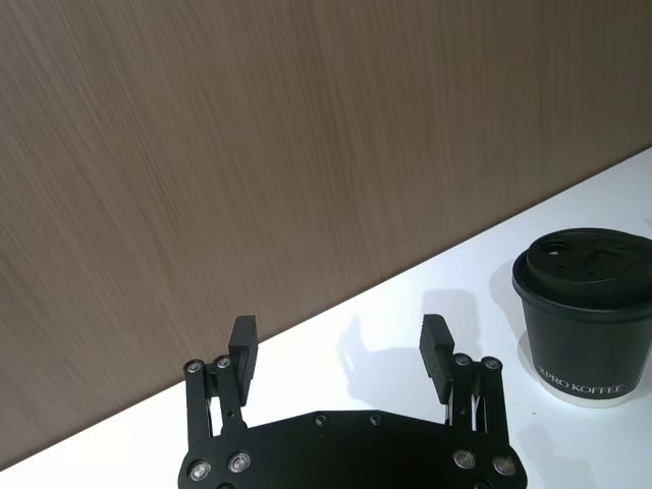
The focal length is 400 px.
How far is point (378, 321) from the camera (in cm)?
41.6
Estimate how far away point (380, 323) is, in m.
0.41
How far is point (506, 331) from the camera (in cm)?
35.6
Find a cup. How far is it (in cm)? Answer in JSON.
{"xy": [586, 307], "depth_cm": 22.7}
